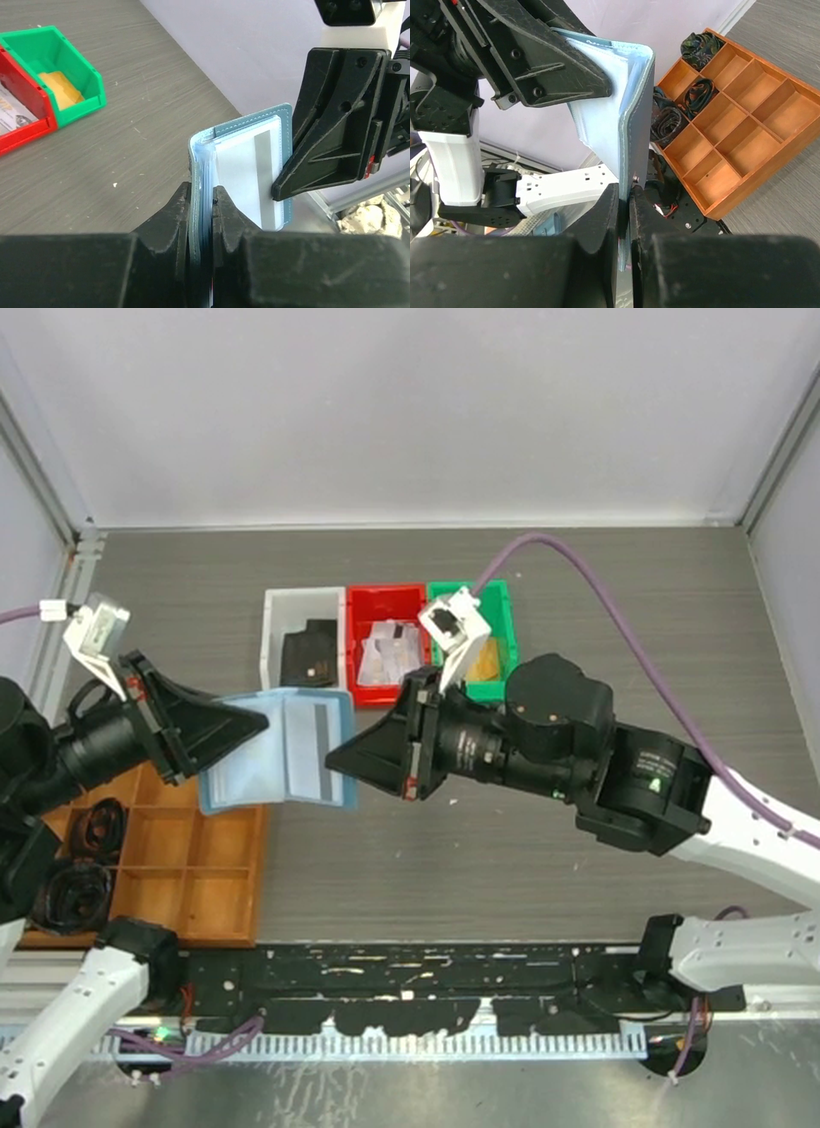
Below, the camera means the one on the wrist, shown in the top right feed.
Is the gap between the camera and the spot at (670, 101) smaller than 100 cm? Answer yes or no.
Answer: Yes.
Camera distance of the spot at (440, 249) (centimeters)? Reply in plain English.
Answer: The camera is separated from the spot at (440, 249) by 3.4 cm.
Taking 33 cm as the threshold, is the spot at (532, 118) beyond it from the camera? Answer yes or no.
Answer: Yes.
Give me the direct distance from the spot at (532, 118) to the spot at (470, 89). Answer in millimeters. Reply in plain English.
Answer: The spot at (532, 118) and the spot at (470, 89) are 436 mm apart.
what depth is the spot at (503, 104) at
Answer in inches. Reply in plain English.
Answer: The depth of the spot at (503, 104) is 8.2 in.
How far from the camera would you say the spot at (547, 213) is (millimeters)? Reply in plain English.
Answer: The camera is separated from the spot at (547, 213) by 873 mm.
